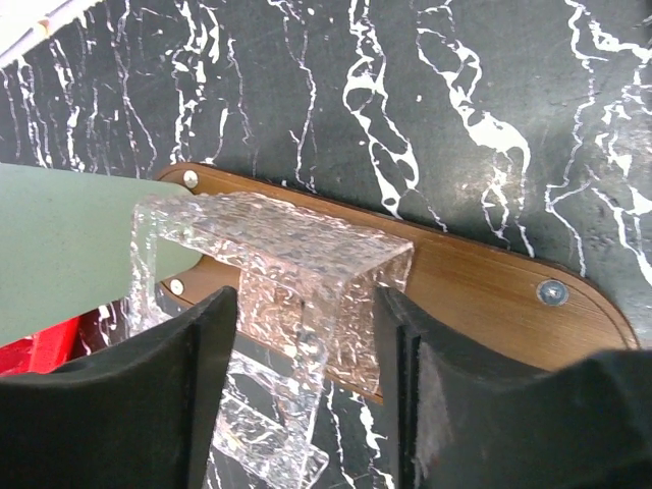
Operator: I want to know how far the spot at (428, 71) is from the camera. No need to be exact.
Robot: 21 cm
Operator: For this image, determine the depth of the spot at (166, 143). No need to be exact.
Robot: 30 cm
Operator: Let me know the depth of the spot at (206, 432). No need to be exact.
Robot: 11 cm
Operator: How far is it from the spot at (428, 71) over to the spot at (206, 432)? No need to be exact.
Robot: 19 cm
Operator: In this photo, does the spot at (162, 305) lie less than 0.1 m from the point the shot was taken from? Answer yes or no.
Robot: No
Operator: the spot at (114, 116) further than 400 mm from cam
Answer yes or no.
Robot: No
